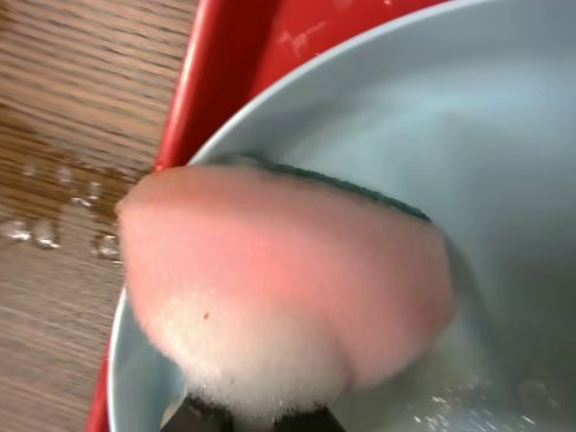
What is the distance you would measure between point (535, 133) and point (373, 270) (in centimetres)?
5.1

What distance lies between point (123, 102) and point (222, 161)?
0.119 feet

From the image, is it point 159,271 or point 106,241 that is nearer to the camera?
point 159,271

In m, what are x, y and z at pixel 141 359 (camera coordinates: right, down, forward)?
(-0.038, 0.037, 0.097)

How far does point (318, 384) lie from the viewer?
7.3cm

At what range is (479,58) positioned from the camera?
8.7 centimetres

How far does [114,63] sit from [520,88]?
0.100 metres

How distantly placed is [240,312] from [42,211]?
77mm

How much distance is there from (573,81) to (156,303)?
10.1 cm

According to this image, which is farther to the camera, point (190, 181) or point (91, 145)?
point (91, 145)

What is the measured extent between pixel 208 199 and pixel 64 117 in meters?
0.059

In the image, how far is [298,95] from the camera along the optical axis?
8.8 cm

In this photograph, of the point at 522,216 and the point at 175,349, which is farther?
the point at 522,216

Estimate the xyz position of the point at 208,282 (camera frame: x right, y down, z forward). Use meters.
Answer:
(-0.016, 0.013, 0.075)

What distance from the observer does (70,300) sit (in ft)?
0.381

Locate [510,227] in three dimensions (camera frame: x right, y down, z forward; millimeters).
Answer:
(53, 3, 97)

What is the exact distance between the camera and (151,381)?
101 millimetres

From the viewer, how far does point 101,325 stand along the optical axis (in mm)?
117

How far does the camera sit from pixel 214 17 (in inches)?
3.41

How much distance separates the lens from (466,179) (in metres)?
0.096

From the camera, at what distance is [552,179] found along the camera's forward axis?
0.311 feet
